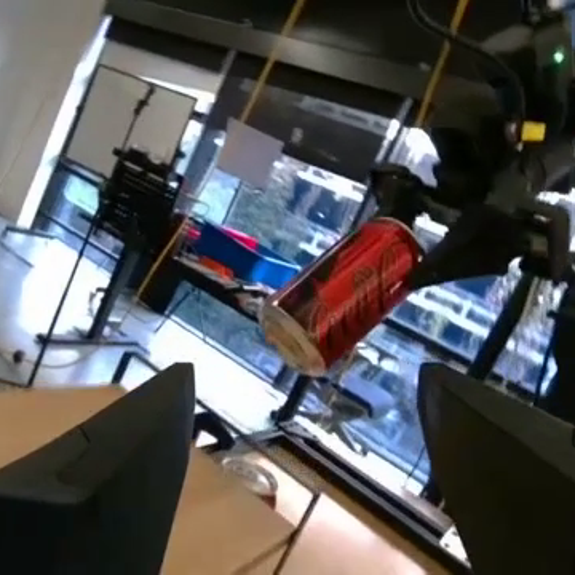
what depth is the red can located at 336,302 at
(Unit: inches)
14.0 inches
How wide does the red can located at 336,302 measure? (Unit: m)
0.061 metres
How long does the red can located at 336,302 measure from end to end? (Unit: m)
0.129 metres
